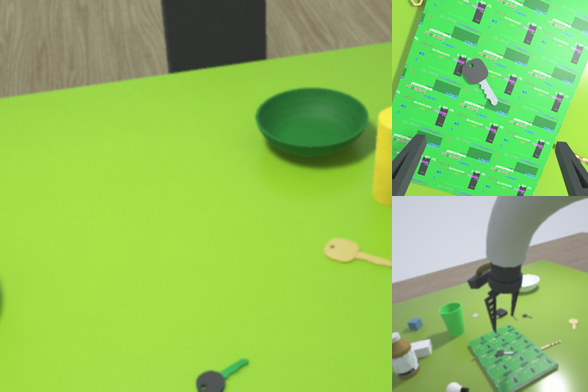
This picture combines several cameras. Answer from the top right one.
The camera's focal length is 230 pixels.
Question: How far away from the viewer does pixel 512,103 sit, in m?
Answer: Approximately 0.224m.

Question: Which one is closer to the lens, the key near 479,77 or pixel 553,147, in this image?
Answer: The key near 479,77, by the look of it.

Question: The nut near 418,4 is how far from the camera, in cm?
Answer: The camera is 21.1cm from the nut near 418,4.

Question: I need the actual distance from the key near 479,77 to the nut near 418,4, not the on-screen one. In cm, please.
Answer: Straight line: 8.6cm.

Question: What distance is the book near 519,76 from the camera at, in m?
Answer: Close to 0.221m.

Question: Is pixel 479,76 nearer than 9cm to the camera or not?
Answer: No.

